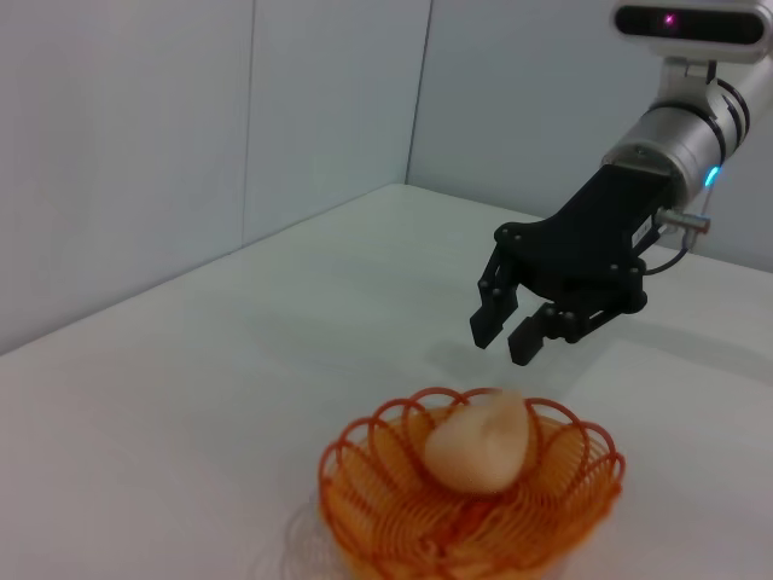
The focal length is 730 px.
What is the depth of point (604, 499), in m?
0.38
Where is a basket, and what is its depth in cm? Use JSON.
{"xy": [352, 485], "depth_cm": 36.9}
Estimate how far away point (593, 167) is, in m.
0.83
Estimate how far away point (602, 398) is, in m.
0.50
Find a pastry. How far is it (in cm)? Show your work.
Position in the image: (480, 441)
Edge pixels: (455, 411), (515, 479)
Size in the image = sqrt((515 - 455)^2 + (479 - 411)^2) = 91 px
Actual size ≈ 4.7 cm
Depth = focal length * actual size / size in the image = 730 * 4.7 / 91 = 37.7 cm
